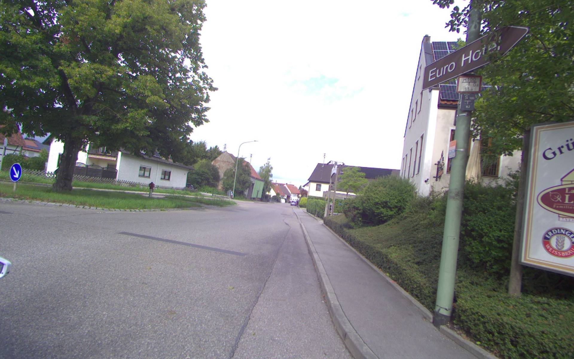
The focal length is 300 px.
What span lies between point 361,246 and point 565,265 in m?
4.83

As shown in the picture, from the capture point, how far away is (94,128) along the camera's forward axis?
12.0m

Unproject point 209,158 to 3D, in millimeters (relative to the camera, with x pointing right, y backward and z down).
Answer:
(-18503, -69079, -6626)

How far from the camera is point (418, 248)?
5426 mm

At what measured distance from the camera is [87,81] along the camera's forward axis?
32.4 ft

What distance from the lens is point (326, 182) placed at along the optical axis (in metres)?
53.9

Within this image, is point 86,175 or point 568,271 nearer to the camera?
point 568,271

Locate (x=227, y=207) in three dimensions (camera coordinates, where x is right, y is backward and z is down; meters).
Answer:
(-4.42, -21.48, 1.39)

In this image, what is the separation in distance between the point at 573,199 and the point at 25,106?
1536 centimetres

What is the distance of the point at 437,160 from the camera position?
647 inches

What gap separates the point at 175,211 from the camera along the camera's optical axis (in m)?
13.0

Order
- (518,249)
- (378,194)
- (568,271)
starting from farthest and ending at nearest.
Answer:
1. (378,194)
2. (518,249)
3. (568,271)

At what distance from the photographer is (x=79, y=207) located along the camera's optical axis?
9.84 meters

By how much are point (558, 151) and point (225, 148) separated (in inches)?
2336

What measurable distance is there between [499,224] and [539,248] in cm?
56

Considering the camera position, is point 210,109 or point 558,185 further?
point 210,109

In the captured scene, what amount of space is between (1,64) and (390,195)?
40.9ft

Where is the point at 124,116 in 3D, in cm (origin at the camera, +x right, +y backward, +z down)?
(-665, -1200, -276)

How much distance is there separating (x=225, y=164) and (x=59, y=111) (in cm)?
4623

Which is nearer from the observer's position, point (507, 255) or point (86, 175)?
point (507, 255)

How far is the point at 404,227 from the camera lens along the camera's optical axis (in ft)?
22.8

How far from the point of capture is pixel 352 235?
8.66 meters

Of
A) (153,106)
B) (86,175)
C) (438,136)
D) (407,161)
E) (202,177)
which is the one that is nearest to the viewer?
(153,106)
